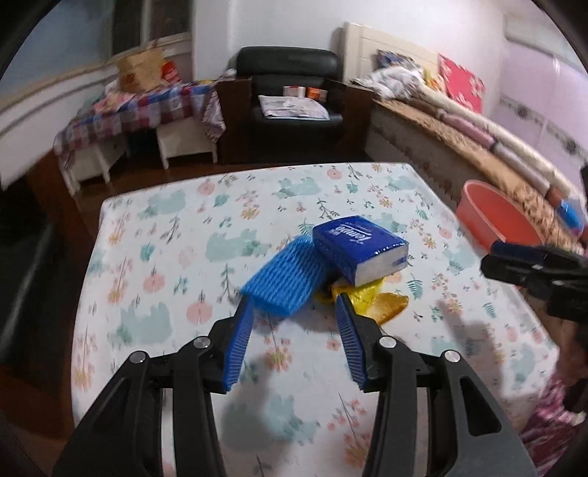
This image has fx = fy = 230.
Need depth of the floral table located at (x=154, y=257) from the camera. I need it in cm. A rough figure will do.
20 centimeters
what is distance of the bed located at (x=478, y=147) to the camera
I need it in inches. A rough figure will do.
26 inches
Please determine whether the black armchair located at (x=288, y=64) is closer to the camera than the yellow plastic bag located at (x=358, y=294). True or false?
False
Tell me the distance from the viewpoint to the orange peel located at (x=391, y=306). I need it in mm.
162 millimeters
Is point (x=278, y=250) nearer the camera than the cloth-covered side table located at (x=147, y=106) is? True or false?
True
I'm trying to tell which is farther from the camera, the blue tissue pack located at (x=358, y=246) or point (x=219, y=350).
The blue tissue pack located at (x=358, y=246)
